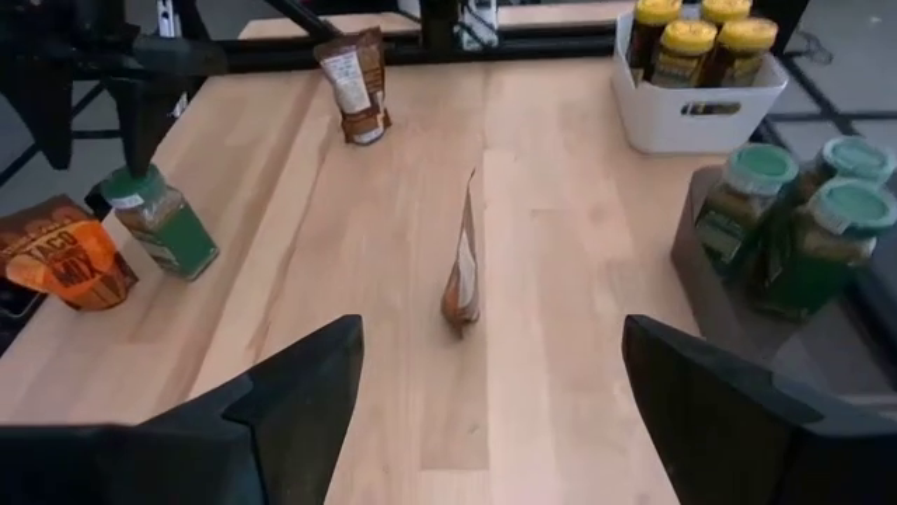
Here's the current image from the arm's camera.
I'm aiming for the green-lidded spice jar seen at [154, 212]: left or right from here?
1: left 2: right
1

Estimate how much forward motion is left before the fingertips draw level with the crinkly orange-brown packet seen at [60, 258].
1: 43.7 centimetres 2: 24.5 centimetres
2

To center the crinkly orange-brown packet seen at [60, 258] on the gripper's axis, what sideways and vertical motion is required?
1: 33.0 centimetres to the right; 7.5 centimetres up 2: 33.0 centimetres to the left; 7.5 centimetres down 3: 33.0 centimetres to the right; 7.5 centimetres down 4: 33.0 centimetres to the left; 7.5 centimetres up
2

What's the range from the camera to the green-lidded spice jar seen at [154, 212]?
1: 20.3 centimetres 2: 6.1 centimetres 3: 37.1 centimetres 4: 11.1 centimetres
3

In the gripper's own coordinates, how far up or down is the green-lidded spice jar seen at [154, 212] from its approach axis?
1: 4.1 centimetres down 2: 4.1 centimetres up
1

